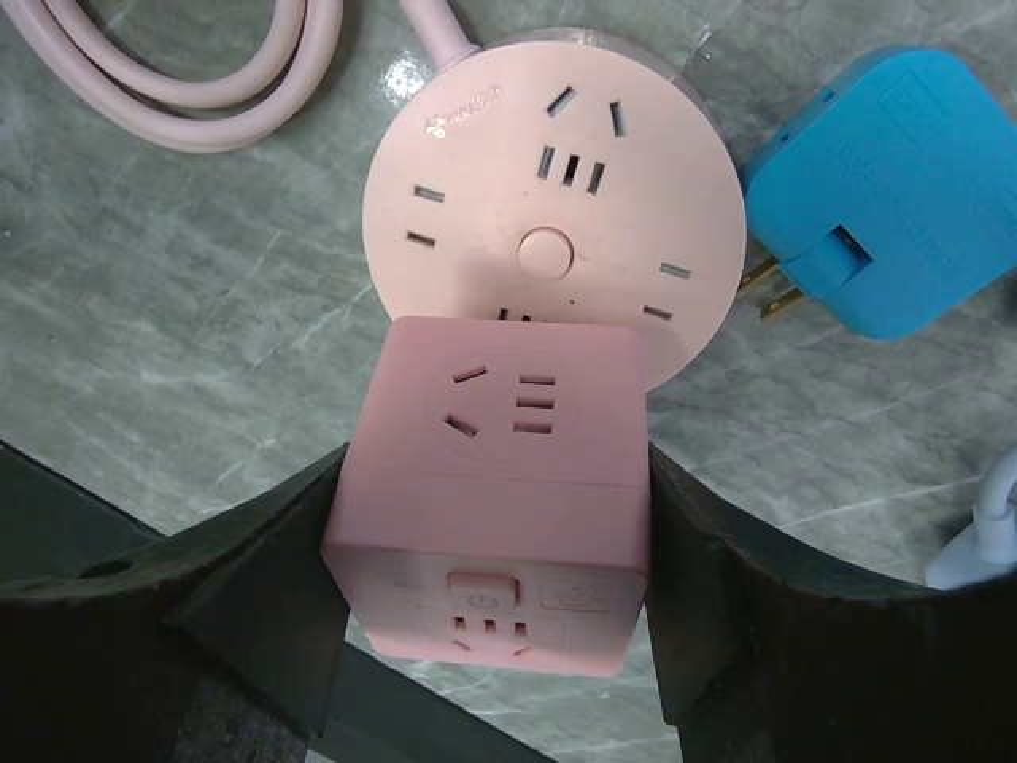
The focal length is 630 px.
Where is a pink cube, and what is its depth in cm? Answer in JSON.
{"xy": [501, 493], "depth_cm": 11.3}
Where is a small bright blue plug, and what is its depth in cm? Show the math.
Location: (890, 191)
Opposite edges: (814, 98), (978, 290)
Size in pixels = sqrt((978 - 814)^2 + (290 - 98)^2) = 253 px
Physical size ≈ 6.6 cm
Depth = focal length * physical size / size in pixels = 630 * 6.6 / 253 = 16.4 cm
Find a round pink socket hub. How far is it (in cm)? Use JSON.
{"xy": [549, 207], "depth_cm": 15.6}
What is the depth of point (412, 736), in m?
0.368
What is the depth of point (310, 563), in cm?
10.8
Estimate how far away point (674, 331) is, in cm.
16.9
